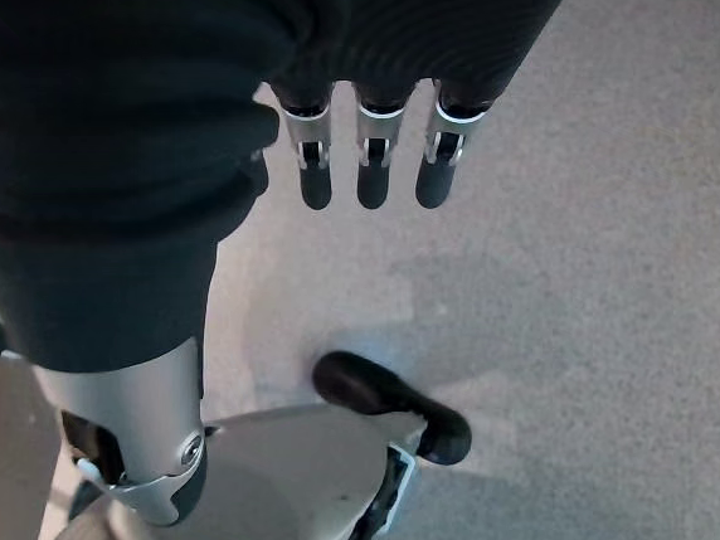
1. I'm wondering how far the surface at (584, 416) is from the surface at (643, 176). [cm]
It's about 26.7 cm.
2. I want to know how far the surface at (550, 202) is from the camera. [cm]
It's 47.8 cm away.
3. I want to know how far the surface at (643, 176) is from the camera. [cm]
Estimated at 46.0 cm.
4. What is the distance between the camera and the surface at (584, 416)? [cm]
The depth is 43.3 cm.
